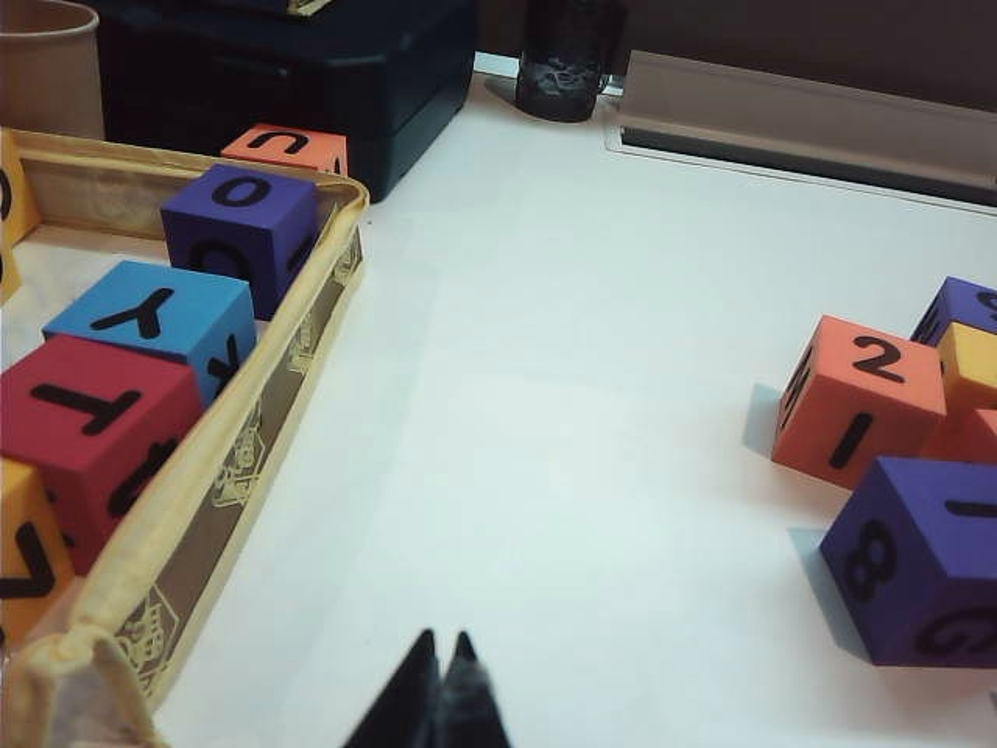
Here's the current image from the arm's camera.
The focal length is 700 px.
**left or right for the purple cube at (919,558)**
right

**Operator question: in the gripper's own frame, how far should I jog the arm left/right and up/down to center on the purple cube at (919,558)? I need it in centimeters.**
13 to the right, 8 down

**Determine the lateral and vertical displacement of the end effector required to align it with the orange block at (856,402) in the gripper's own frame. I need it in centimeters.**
14 to the right, 7 down

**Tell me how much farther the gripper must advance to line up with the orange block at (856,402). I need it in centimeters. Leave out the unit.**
18

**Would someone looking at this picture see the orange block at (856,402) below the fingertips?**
no

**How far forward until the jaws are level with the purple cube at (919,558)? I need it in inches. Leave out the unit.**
4

